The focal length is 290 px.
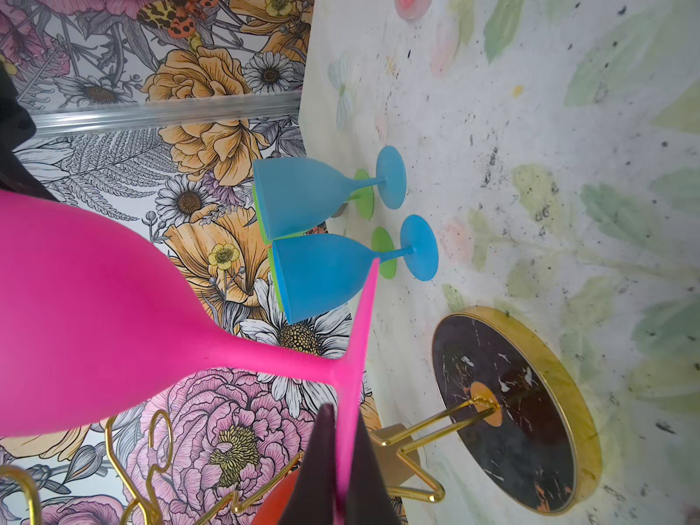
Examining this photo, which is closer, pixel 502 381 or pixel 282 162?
pixel 502 381

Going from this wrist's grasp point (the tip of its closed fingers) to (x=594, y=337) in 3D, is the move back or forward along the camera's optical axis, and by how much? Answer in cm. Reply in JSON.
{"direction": "forward", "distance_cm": 9.6}

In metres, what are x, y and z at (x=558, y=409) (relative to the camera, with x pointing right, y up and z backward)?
(0.137, -0.090, -0.203)

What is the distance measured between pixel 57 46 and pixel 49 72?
0.210 ft

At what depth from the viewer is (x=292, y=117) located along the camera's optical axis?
78.4 cm

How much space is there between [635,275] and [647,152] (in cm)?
5.9

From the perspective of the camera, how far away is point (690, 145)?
135 millimetres

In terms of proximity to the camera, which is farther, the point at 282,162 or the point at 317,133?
the point at 317,133

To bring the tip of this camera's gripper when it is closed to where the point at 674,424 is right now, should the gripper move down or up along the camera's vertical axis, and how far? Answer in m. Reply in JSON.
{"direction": "down", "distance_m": 0.032}

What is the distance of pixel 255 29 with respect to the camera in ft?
1.904

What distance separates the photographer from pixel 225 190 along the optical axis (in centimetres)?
69.5

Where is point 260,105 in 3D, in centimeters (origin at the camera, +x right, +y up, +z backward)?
(-23.3, 38.0, -74.1)

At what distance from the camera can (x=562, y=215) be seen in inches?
7.59

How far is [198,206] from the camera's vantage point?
67.0 centimetres

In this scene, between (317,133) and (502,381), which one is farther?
(317,133)

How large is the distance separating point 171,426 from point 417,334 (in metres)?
0.506

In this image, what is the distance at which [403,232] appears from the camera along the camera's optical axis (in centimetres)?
37.9

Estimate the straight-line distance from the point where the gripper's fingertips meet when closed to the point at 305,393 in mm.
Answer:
595

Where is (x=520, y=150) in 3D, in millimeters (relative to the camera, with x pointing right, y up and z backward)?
(119, 73, -208)

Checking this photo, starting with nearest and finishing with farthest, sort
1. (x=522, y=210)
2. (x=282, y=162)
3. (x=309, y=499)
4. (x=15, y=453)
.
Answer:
1. (x=309, y=499)
2. (x=522, y=210)
3. (x=282, y=162)
4. (x=15, y=453)

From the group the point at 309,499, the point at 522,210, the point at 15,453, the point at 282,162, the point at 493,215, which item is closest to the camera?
the point at 309,499

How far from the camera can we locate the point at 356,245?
0.312 meters

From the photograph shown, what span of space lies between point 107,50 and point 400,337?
71.8cm

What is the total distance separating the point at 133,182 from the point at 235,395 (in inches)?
19.53

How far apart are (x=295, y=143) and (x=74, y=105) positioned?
0.477 meters

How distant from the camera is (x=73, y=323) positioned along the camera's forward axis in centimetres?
7.9

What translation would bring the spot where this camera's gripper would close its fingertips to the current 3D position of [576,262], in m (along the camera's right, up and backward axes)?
(0.146, 0.048, -0.096)
